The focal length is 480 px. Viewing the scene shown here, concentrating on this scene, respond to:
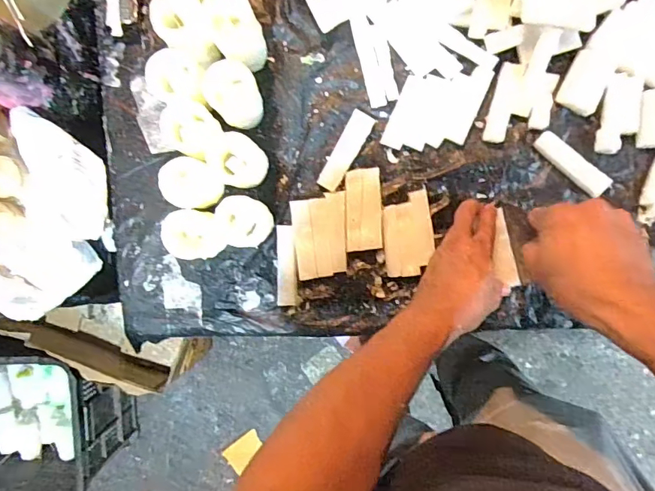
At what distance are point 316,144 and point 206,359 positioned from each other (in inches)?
39.48

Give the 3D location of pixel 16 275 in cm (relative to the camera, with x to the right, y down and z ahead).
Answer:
(-40.8, 3.9, 60.0)

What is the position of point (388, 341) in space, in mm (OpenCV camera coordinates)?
(56, 90, 449)

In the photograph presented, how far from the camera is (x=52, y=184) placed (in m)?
0.584

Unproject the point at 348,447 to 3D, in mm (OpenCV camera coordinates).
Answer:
(15, 151, 359)

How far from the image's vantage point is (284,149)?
58.6cm

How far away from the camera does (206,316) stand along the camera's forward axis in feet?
1.983

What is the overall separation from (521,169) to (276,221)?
0.979 ft

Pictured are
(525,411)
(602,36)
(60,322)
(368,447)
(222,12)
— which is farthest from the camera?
(60,322)

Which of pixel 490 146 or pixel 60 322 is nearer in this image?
pixel 490 146

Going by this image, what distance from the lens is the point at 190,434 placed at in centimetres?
145.7

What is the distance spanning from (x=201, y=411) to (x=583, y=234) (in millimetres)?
1293

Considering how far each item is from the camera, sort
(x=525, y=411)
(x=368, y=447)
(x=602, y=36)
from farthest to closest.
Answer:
1. (x=525, y=411)
2. (x=602, y=36)
3. (x=368, y=447)

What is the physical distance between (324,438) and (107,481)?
146.6 cm

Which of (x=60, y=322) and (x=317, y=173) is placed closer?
(x=317, y=173)

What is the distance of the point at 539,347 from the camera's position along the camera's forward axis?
131.5cm

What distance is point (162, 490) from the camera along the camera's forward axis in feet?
5.048

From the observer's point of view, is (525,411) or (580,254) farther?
(525,411)

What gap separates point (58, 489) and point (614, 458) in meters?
1.542

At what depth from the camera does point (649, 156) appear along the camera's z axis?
56.7cm

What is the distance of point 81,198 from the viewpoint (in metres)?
0.582

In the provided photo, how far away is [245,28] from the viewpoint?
503 millimetres

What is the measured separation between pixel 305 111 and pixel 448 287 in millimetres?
272
